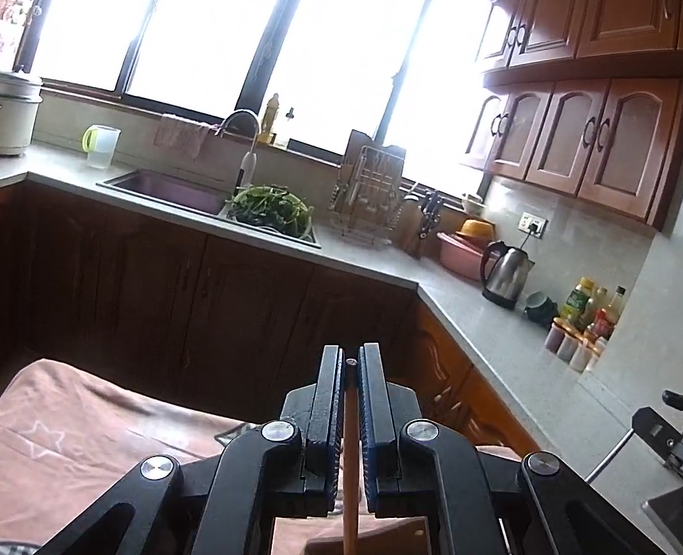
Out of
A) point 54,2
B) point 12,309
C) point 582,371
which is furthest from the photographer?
point 54,2

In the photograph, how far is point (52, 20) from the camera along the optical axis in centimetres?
132.7

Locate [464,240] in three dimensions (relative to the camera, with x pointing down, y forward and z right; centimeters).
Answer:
(-15.9, 168.1, 54.3)

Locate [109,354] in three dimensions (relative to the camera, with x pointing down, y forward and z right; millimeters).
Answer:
(293, 1253, -848)

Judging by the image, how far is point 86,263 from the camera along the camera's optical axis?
112.6cm

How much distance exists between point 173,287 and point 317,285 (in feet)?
1.556

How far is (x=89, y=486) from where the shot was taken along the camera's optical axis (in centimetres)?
31.2

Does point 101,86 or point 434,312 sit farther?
point 101,86

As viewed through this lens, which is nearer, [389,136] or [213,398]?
[213,398]

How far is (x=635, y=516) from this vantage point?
417mm

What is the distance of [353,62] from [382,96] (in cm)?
22.5

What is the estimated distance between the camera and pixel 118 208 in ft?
3.553

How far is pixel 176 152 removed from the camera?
1537 millimetres

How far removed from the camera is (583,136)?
1.007m

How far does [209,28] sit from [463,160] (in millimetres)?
1403

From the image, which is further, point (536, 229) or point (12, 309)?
point (536, 229)

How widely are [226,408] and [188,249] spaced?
63.1 cm

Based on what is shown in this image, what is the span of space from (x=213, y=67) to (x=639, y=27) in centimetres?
175.4

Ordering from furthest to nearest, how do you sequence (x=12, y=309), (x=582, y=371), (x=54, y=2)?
(x=54, y=2) > (x=12, y=309) > (x=582, y=371)

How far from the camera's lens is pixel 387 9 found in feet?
5.419

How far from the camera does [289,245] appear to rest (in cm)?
122.7

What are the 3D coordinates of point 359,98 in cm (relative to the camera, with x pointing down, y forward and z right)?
(-87.6, 179.5, 8.5)

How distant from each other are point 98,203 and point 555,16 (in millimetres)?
1683
